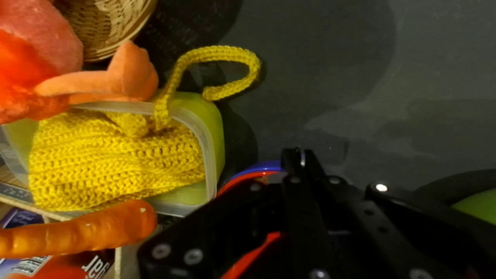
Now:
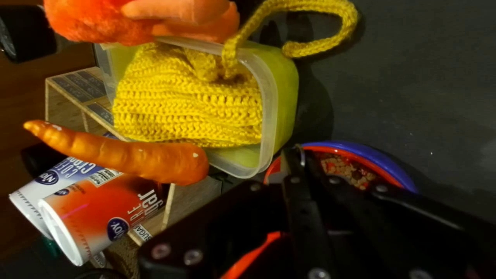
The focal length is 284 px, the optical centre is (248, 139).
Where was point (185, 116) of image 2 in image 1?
[119, 173]
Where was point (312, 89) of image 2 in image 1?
[234, 122]
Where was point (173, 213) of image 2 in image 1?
[124, 271]
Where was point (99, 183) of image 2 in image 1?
[32, 272]
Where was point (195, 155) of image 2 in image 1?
[142, 209]
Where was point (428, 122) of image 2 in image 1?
[327, 132]
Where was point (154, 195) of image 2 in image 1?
[99, 261]
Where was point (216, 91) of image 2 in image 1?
[150, 145]
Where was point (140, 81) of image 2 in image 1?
[56, 149]
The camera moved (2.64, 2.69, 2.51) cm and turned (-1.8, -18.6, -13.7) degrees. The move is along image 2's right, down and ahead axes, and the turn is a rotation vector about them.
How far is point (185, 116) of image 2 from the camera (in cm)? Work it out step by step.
Same point in image 1: (119, 173)
Lens distortion: small
With the camera's turn undone = (119, 173) rotated by (1.8, 18.6, 13.7) degrees = (216, 143)
Disparity in x = 216 − 185 = 31 px
Pixels from centre = 216 − 248 = -32 px
Depth = (focal length × move right − pixels from centre × move ahead) / disparity = (284 × 2.64 − (-32) × 2.51) / 31 = (749.76 − (-80.32)) / 31 = 830.08 / 31 = 26.8 cm
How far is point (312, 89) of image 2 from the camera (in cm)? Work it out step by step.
Same point in image 1: (234, 122)
Lens distortion: small
With the camera's turn undone = (234, 122) rotated by (1.8, 18.6, 13.7) degrees = (333, 121)
Disparity in y = 121 − 89 = 32 px
Pixels from centre = 121 − 139 = -18 px
Depth = (focal length × move down − pixels from centre × move ahead) / disparity = (284 × 2.69 − (-18) × 2.51) / 32 = (763.96 − (-45.18)) / 32 = 809.14 / 32 = 25.3 cm
